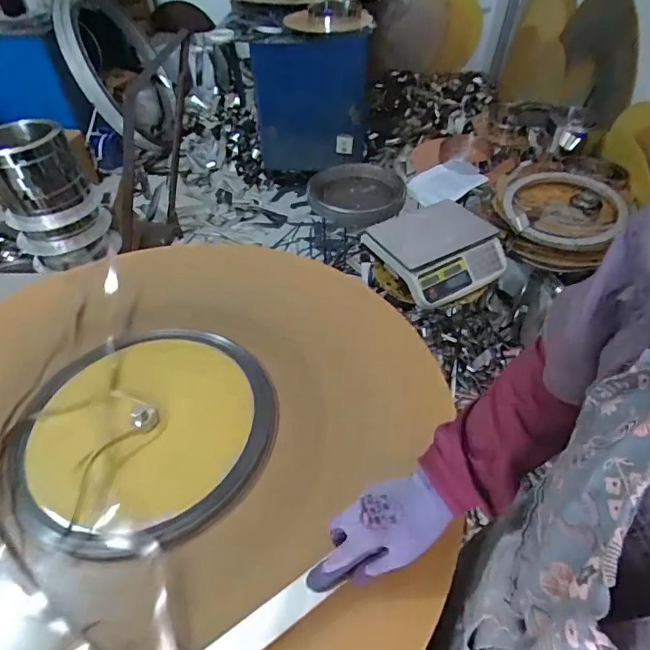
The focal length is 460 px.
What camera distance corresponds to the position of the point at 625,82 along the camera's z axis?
171.3 cm

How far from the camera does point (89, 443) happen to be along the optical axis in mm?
605

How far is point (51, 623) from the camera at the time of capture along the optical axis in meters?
0.466

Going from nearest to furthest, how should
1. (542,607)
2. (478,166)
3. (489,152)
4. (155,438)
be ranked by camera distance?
(542,607) → (155,438) → (478,166) → (489,152)

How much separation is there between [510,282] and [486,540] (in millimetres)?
1557

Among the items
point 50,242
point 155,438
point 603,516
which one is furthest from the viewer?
point 50,242

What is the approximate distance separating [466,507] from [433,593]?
0.398 feet

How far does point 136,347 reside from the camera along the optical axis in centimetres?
68.7

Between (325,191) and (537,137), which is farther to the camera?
(537,137)

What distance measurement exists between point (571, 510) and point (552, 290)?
1341 millimetres

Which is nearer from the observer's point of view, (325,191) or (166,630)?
(166,630)

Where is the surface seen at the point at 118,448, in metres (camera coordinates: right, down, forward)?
(-0.262, 0.157, 0.582)

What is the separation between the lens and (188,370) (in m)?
0.677

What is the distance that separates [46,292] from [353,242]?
169.3 cm

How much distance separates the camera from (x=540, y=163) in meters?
1.728

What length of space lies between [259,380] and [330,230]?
5.557 ft

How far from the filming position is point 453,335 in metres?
1.731

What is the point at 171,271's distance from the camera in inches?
30.67

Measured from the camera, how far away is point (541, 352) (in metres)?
0.431

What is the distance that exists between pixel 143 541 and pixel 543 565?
0.403 metres

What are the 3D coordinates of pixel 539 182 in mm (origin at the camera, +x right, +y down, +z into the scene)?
(730, -486, 1559)

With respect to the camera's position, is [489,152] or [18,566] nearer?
[18,566]

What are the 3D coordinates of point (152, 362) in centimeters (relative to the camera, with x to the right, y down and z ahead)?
(-25.5, 5.5, 67.8)
